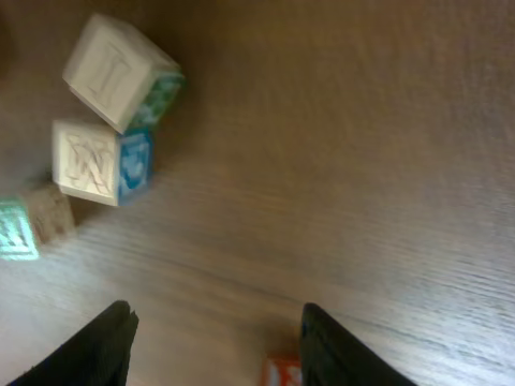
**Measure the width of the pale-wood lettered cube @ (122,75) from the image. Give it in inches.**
1.7 inches

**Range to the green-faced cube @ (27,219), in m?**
0.169 metres

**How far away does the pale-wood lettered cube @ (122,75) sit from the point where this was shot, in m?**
0.134 metres

